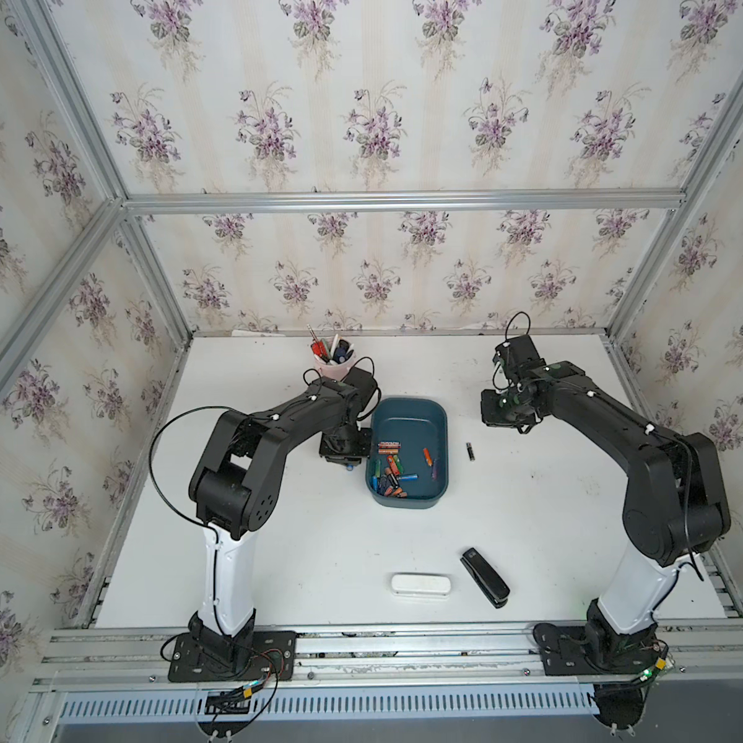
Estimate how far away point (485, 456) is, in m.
1.00
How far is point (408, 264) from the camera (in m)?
1.12
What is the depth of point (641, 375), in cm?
118.7
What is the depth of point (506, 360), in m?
0.77
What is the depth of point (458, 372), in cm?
116.3
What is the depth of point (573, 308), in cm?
123.1
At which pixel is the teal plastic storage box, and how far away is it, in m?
(423, 452), 0.987 m
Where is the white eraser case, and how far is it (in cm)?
(423, 584), 79.0 cm
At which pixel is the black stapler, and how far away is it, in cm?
(485, 578), 79.3 cm
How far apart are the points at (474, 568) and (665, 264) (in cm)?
83.4
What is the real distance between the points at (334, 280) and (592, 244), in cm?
63.5
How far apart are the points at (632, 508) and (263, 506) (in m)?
0.43
